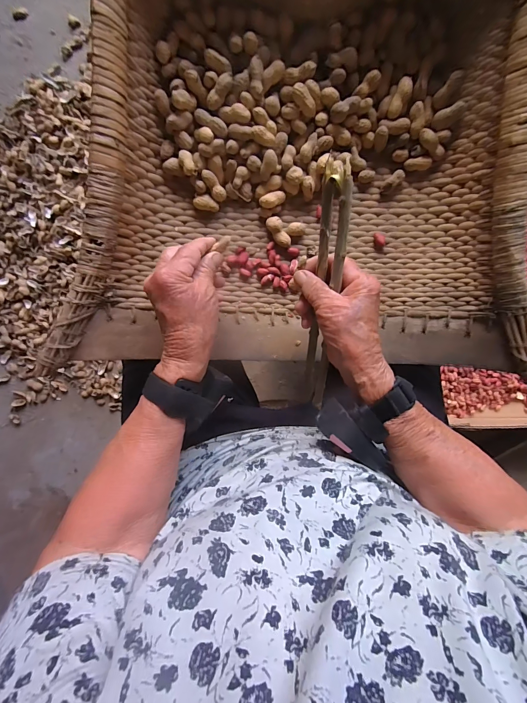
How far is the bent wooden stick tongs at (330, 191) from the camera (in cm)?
33.0
